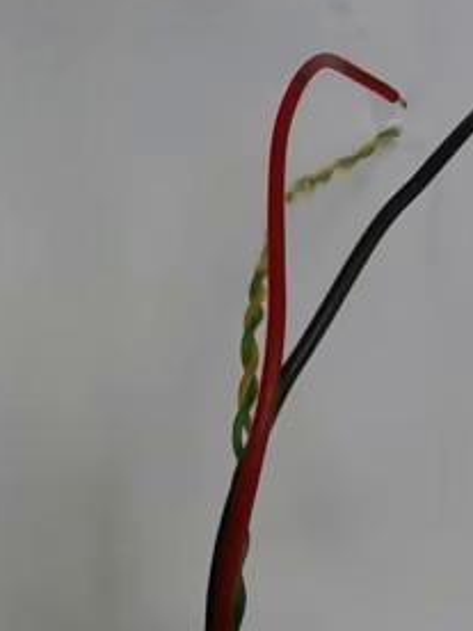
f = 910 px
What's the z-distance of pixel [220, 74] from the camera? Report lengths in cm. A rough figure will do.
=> 18cm
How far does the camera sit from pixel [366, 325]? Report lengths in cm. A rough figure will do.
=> 19cm
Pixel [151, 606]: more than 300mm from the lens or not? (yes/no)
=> no
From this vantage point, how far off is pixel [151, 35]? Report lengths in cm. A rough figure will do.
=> 17cm
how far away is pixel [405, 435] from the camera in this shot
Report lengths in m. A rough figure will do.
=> 0.19m
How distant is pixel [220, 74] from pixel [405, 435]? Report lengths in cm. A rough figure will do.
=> 8cm
